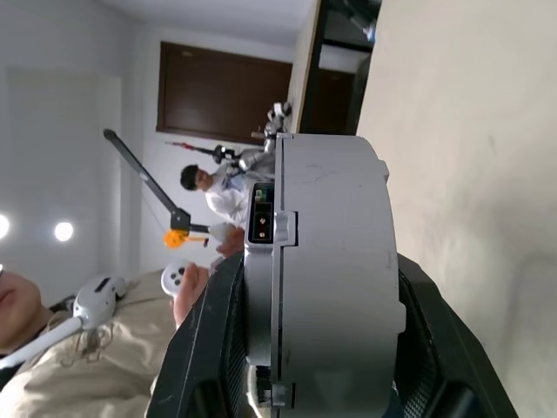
From pixel (x=310, y=160), how far is pixel (x=280, y=150) in cm? Answer: It's about 1cm.
What's the depth of pixel (x=238, y=272) in this frame in cm? Answer: The camera is 8cm from pixel (x=238, y=272).
how far away is pixel (x=264, y=246) from the camera in this shot
Use cm. Answer: Roughly 8cm from the viewpoint.
Compute the norm of the vector from pixel (x=406, y=301) to pixel (x=375, y=326). Use cm. Answer: About 1cm apart.
Pixel (x=406, y=301) — depth in cm? Answer: It's about 7cm away.
Roughly how far is pixel (x=285, y=215) from pixel (x=264, y=246) in the actual scene in cm? Answer: Just about 1cm.
Depth reading at pixel (x=285, y=215) in cm? Answer: 7cm or so.
